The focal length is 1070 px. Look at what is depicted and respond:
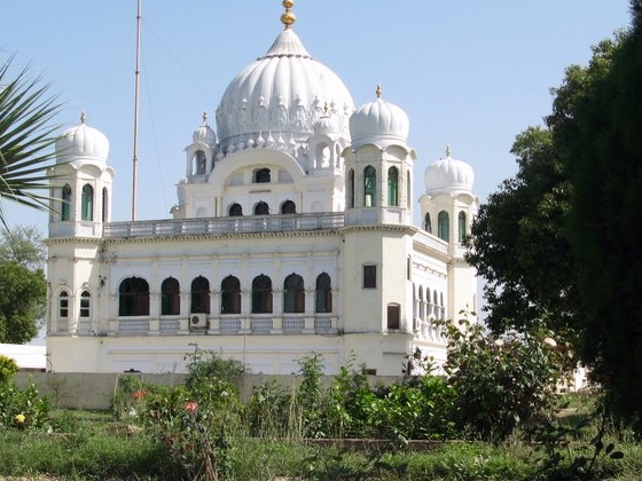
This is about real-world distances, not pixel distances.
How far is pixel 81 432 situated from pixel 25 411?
3985mm

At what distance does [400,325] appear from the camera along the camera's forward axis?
35952mm

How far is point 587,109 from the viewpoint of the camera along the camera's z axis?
5939mm

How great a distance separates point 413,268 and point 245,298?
608 centimetres

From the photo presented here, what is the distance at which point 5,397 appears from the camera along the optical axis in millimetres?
14449

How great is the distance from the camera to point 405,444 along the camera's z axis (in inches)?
360

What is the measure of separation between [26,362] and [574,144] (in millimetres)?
43396

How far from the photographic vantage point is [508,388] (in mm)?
11910

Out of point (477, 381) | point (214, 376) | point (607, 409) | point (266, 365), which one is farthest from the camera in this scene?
point (266, 365)

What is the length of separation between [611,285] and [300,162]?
38408 mm

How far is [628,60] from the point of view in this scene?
18.4ft

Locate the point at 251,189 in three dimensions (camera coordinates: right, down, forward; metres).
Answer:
(-2.82, -2.07, 43.43)

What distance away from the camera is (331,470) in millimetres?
5592

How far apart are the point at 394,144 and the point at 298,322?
7004 millimetres

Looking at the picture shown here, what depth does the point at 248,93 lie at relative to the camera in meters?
45.6

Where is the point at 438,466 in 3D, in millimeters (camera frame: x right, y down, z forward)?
(913, 1760, 8243)

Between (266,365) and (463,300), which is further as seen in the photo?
(463,300)

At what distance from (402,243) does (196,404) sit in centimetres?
2809

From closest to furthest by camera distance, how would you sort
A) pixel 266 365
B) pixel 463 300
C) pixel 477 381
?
1. pixel 477 381
2. pixel 266 365
3. pixel 463 300

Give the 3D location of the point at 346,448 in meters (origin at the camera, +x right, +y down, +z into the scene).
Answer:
(0.25, 2.03, 10.32)

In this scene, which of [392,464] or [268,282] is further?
[268,282]

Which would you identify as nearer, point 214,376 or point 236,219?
point 214,376

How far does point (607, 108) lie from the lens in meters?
5.76
